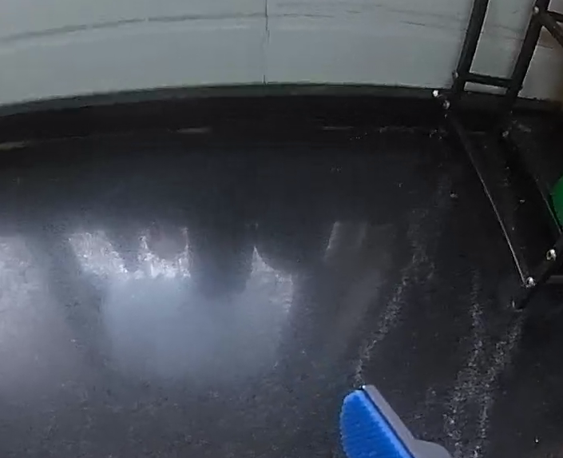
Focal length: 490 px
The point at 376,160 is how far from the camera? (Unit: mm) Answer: 467
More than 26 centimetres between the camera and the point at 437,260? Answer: yes
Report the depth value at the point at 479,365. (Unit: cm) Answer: 34.5
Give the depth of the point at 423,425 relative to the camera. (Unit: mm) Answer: 312
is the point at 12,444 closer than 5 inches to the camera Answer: no
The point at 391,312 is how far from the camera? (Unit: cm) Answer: 36.5
